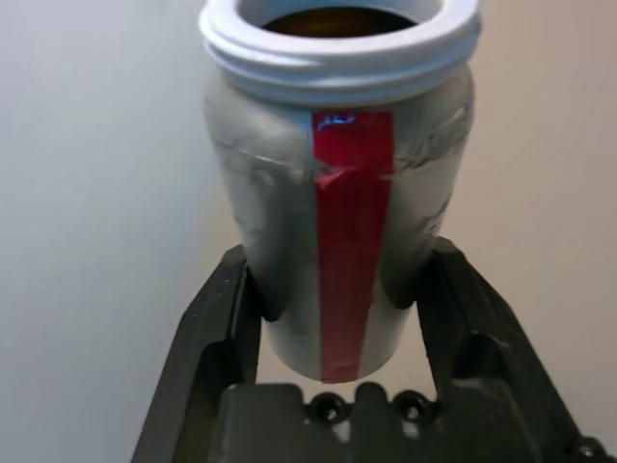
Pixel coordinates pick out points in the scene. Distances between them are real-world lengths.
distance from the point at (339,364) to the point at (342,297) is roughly 3.4 centimetres
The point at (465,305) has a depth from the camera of 8.6 centimetres.
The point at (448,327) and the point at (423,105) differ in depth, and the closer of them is the point at (423,105).
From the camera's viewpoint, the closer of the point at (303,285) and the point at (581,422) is the point at (303,285).
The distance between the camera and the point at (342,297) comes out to 9.1 centimetres.
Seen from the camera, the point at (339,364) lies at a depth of 11.5 centimetres.
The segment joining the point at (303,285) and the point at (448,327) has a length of 3.6 centimetres.
